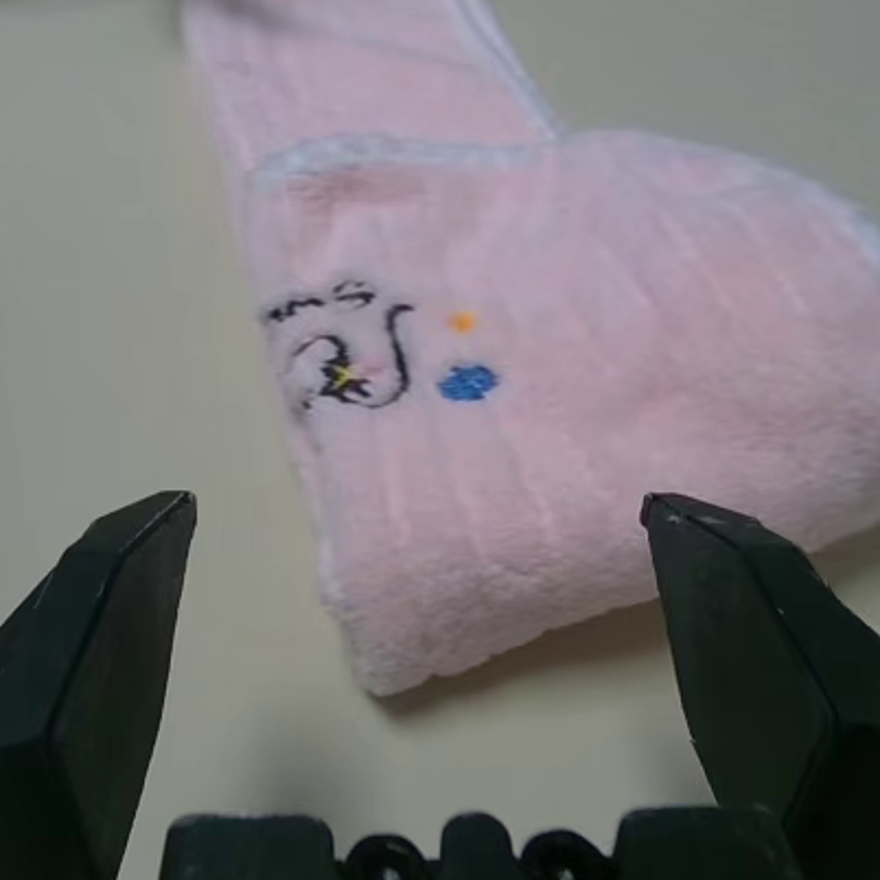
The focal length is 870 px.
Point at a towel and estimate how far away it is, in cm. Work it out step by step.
Pixel: (535, 320)
Edge pixels: (259, 319), (812, 184)
Apparent span = sqrt((812 - 259)^2 + (319 - 184)^2) = 569 px
Physical span: about 13.0 cm
Distance from the camera = focal length * physical span / apparent span = 870 * 13.0 / 569 = 19.9 cm
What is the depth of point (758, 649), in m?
0.092
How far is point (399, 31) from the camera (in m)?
0.341
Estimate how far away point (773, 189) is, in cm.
19.2
